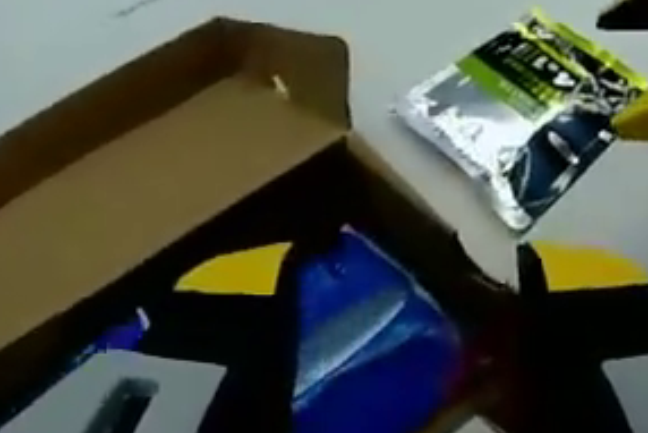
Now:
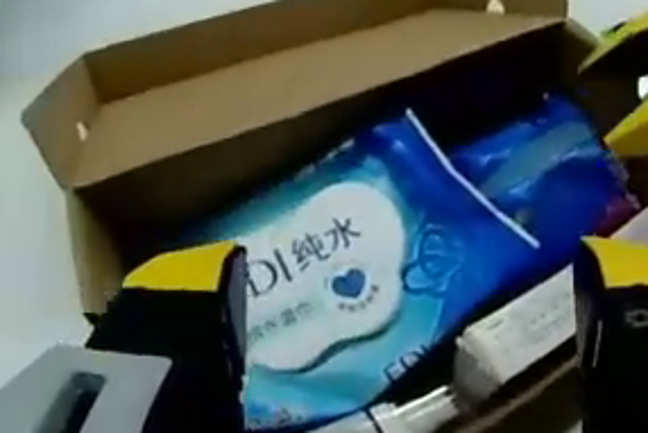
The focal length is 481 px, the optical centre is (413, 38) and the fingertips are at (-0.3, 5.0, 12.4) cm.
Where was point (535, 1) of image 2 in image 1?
[317, 93]
